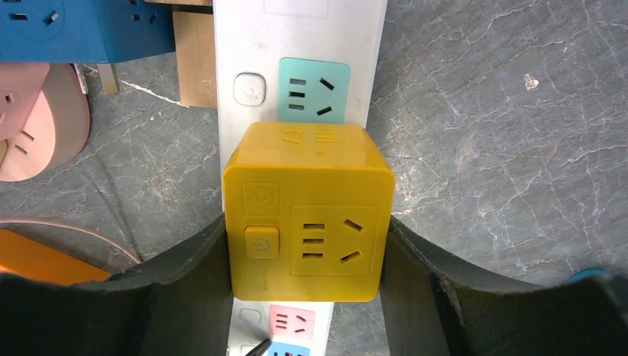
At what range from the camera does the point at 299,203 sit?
109 millimetres

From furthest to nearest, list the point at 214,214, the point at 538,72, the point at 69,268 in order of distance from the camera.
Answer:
1. the point at 69,268
2. the point at 214,214
3. the point at 538,72

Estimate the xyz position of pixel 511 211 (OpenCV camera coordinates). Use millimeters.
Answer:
(132, 21, 211)

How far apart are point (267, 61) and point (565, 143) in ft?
0.585

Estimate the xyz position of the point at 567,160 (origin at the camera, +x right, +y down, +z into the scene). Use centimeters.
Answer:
(15.5, -1.1, 19.2)

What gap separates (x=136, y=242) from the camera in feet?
0.843

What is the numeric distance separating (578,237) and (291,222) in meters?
0.215

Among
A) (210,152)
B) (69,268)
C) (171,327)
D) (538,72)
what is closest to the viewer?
(171,327)

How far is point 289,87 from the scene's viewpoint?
5.96 inches

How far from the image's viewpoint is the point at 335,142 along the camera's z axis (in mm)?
129

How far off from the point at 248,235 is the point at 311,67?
8.2 centimetres

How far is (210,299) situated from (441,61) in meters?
0.163

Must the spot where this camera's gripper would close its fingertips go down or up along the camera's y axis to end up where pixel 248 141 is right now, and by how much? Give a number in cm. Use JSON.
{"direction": "up", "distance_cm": 3.2}

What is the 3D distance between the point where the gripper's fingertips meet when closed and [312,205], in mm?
41

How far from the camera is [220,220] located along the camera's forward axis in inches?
4.91

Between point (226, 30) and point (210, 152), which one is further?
point (210, 152)

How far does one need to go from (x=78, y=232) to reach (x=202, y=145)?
0.143 meters

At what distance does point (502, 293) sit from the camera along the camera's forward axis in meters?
0.048

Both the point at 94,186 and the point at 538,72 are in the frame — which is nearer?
the point at 538,72

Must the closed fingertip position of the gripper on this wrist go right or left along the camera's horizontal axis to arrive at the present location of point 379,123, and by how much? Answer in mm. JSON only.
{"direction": "right", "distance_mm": 42}

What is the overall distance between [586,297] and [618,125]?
205 mm

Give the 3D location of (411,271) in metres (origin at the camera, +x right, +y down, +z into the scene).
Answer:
(0.029, 0.026, 0.092)

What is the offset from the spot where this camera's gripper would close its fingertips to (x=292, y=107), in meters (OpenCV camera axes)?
(-0.008, -0.051, 0.006)

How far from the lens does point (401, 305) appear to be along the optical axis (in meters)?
0.102

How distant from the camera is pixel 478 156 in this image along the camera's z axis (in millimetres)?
197

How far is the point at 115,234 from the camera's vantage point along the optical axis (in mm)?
256

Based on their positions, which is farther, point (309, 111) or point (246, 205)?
point (309, 111)
